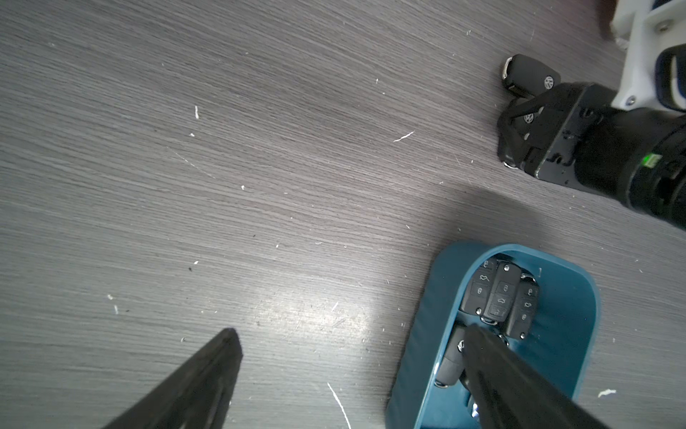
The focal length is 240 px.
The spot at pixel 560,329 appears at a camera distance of 246 millimetres.
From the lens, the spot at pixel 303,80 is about 216 millimetres away.
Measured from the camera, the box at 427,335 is 217 millimetres away.
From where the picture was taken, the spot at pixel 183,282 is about 207 millimetres away.
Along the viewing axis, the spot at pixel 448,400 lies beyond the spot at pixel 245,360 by 50 millimetres.
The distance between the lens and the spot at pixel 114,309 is 197 millimetres.
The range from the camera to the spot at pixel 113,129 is 188 millimetres.
